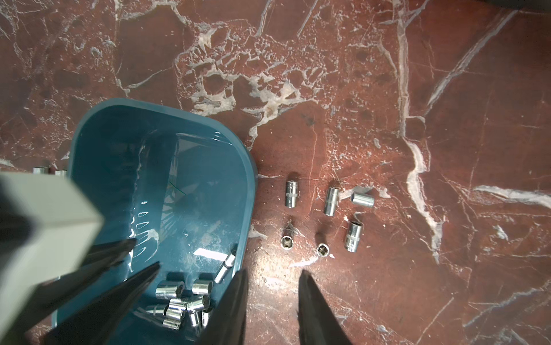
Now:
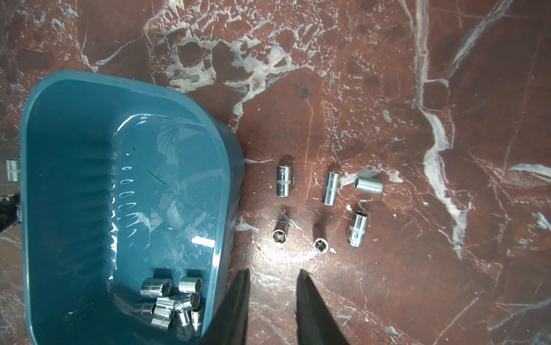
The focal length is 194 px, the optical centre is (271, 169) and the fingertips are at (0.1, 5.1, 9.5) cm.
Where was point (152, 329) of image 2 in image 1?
[162, 330]
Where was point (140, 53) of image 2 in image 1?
[170, 80]
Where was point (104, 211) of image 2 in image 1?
[125, 218]
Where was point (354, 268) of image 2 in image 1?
[350, 272]
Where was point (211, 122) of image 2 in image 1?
[241, 146]
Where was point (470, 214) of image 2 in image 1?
[445, 226]
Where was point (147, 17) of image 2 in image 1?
[178, 51]
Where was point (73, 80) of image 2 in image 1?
[123, 106]
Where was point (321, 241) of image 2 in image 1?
[323, 247]
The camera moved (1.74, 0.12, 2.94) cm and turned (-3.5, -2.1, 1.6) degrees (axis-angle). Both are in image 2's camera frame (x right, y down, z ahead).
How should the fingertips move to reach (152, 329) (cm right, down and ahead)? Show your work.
Same point in image 1: (162, 330)
Lens distortion: small
Corrected for the turn = (162, 330) rotated by (3.5, 2.1, -1.6) degrees = (180, 311)
Parallax in x = 180 - 152 = 28 px
Pixels from centre = 180 - 271 = -91 px
Depth = (focal length × move right - pixels from centre × move ahead) / parallax = (194 × 1.74 - (-91) × 2.94) / 28 = (337.56 - (-267.54)) / 28 = 605.1 / 28 = 21.6 cm
Right of the camera ≈ -13.3 cm
Down from the camera ≈ 16.6 cm
Offset = (right, down, depth) - fingertips = (-13.3, 16.6, 21.6) - (0.1, 5.1, 9.5) = (-13.4, 11.5, 12.1) cm
Would closing now pinch that exact spot? no
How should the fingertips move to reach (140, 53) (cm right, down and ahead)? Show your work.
Same point in image 1: (170, 80)
Lens distortion: small
Corrected for the turn = (170, 80) rotated by (3.5, 2.1, -1.6) degrees = (173, 70)
Parallax in x = 173 - 140 = 33 px
Pixels from centre = 173 - 271 = -98 px
Depth = (focal length × move right - pixels from centre × move ahead) / parallax = (194 × 1.74 - (-98) × 2.94) / 33 = (337.56 - (-288.12)) / 33 = 625.68 / 33 = 19.0 cm
Right of the camera ≈ -12.8 cm
Down from the camera ≈ -10.7 cm
Offset = (right, down, depth) - fingertips = (-12.8, -10.7, 19.0) - (0.1, 5.1, 9.5) = (-12.9, -15.8, 9.5) cm
Would closing now pinch that exact spot? no
